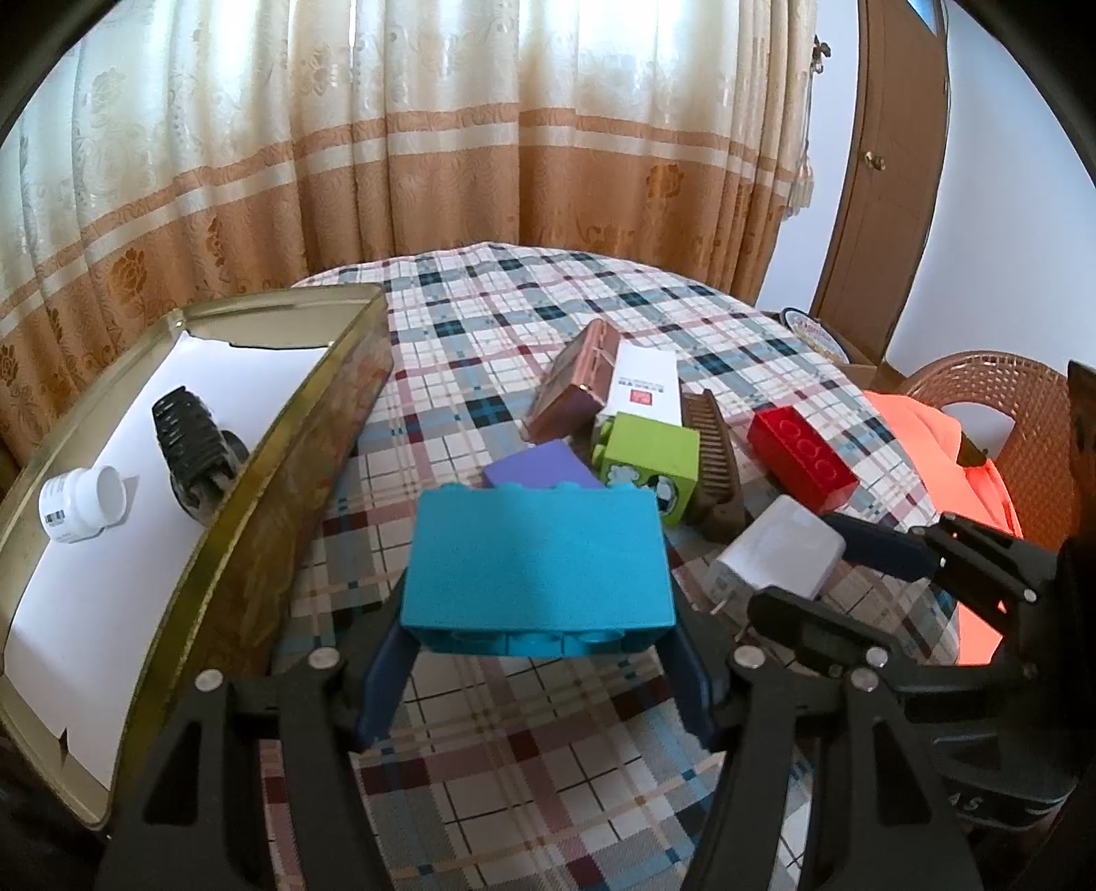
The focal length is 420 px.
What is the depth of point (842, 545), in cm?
12.9
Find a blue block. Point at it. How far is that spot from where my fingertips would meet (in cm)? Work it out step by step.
Where the fingertips would meet: at (535, 578), depth ≈ 13.1 cm
Blue block: at (512, 570), depth ≈ 9.5 cm
Forward = object depth − fingertip depth = 9.5 − 13.1 = -3.6 cm
Right of the fingertips ≈ -0.5 cm
Down from the fingertips ≈ -1.1 cm
Total distance = √(forward² + right² + down²) = √((-3.6)² + (-0.5)² + (-1.1)²) = 3.8 cm
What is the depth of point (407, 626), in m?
0.087
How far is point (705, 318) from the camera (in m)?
0.318
